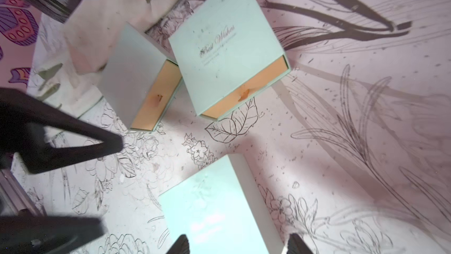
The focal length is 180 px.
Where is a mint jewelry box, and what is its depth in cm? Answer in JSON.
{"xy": [140, 75], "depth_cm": 20.3}
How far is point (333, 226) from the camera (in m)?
0.151
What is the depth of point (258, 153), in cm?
18.0
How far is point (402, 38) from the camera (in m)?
0.135
